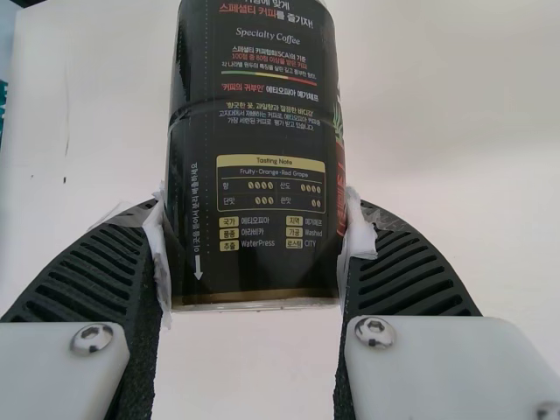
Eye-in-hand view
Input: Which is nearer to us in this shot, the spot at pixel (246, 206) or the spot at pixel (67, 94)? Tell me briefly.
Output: Looks like the spot at pixel (246, 206).
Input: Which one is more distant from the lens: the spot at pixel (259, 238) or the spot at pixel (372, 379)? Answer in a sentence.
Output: That's the spot at pixel (259, 238).
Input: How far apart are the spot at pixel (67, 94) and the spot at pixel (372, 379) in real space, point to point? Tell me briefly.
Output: About 0.441 m.
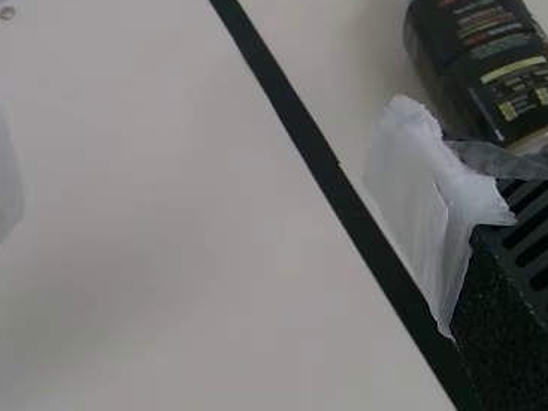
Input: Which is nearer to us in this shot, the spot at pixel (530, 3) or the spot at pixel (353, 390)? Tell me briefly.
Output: Looks like the spot at pixel (353, 390).
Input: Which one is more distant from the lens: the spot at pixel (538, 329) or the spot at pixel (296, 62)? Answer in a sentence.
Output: That's the spot at pixel (296, 62).
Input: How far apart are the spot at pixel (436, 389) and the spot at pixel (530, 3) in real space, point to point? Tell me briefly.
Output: About 0.276 m.
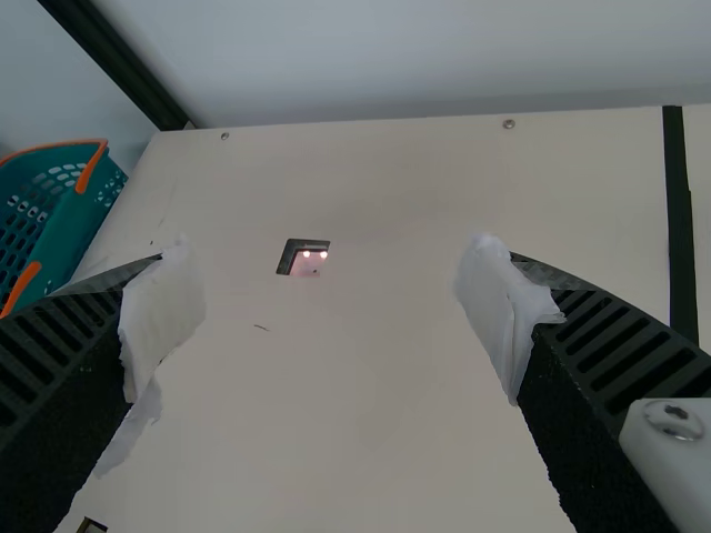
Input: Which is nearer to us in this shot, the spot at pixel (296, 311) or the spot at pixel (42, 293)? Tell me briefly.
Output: Looks like the spot at pixel (296, 311).
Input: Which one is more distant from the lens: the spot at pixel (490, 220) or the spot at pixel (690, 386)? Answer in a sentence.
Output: That's the spot at pixel (490, 220).
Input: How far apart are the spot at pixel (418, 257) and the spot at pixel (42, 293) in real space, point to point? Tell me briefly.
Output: About 0.558 m.
